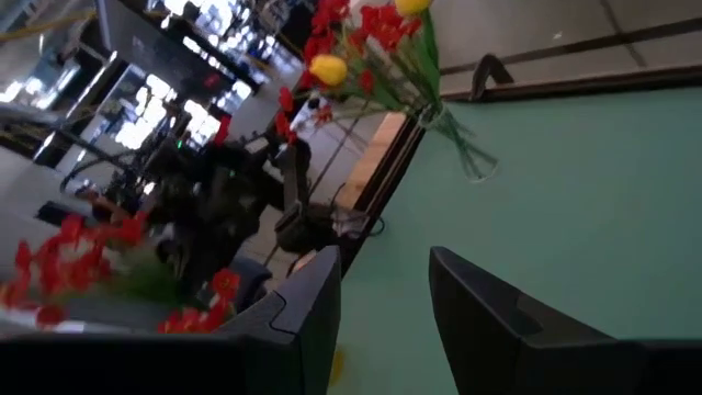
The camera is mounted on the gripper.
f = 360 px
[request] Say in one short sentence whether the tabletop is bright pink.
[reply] No, the tabletop is not bright pink.
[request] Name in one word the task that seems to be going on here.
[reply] Flower-arranging
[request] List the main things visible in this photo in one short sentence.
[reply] Red and yellow flowers, a clear glass vase, a green tabletop, dark gripper fingers and black robotic equipment are visible.
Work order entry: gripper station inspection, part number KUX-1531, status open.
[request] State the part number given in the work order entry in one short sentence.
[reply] The part number is KUX-1531.
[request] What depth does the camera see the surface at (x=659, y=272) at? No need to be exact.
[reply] 34 centimetres.
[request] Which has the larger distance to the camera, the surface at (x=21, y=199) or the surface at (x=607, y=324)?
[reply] The surface at (x=21, y=199).
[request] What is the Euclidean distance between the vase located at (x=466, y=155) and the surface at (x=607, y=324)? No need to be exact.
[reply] 28 centimetres.
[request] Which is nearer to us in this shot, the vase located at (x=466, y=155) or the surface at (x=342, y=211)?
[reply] The vase located at (x=466, y=155).
